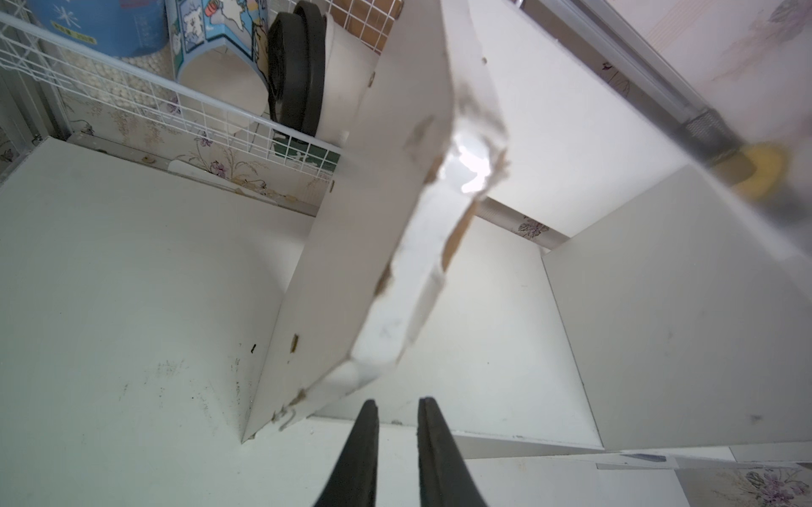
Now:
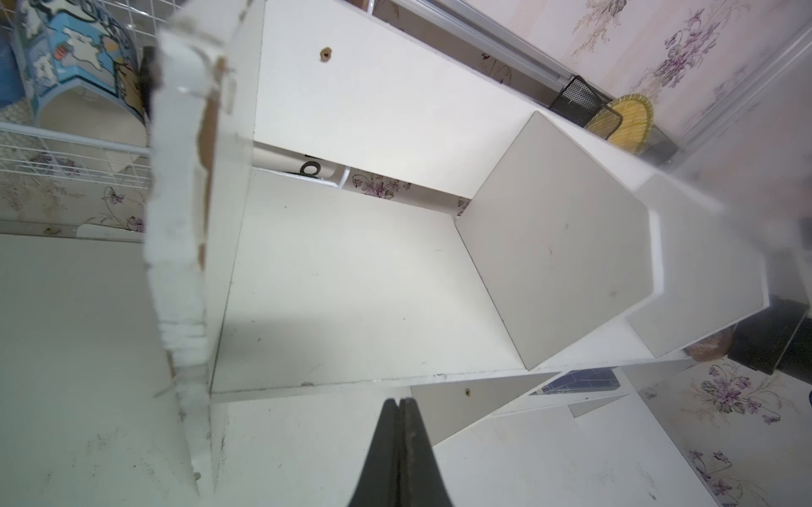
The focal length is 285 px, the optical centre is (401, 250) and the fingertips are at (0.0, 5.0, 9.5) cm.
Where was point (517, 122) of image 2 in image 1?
[662, 172]
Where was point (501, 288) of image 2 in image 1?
[587, 351]
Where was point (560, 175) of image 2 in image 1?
[705, 249]
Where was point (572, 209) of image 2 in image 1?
[711, 294]
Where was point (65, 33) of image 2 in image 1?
out of view
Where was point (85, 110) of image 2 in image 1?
[215, 65]
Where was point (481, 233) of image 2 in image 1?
[573, 280]
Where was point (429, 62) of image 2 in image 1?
[591, 92]
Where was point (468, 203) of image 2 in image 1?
[565, 240]
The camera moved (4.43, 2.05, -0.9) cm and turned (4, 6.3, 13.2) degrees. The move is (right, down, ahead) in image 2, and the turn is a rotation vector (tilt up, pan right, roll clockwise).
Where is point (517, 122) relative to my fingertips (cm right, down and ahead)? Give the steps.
Same point in image 1: (662, 172)
Lens distortion: small
Corrected for the turn = (662, 172) rotated by (-4, -6.3, -13.2) degrees = (586, 150)
Parallax in x = 586 - 517 = 69 px
Pixels from centre = 586 - 401 = 185 px
Depth = (focal length × move right - pixels from centre × move ahead) / parallax = (285 × 4.43 - 185 × (-0.9)) / 69 = (1262.55 - (-166.5)) / 69 = 1429.05 / 69 = 20.7 cm
Right of the camera ≈ 8.5 cm
Down from the camera ≈ -8.7 cm
Offset = (right, down, depth) - fingertips = (8.5, -8.7, 20.7) - (0.0, 5.0, 9.5) = (8.5, -13.7, 11.2) cm
Between the fingers? no
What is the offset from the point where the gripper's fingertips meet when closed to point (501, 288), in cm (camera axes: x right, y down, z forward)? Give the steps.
Same point in image 1: (587, 351)
Lens distortion: small
Corrected for the turn = (587, 351) rotated by (-4, -6.3, -13.2) degrees = (568, 326)
Parallax in x = 568 - 501 = 67 px
Pixels from centre = 568 - 401 = 167 px
Depth = (focal length × move right - pixels from centre × move ahead) / parallax = (285 × 4.43 - 167 × (-0.9)) / 67 = (1262.55 - (-150.3)) / 67 = 1412.85 / 67 = 21.1 cm
Right of the camera ≈ 7.4 cm
Down from the camera ≈ 2.6 cm
Offset = (right, down, depth) - fingertips = (7.4, 2.6, 21.1) - (0.0, 5.0, 9.5) = (7.4, -2.4, 11.6) cm
Between the fingers? no
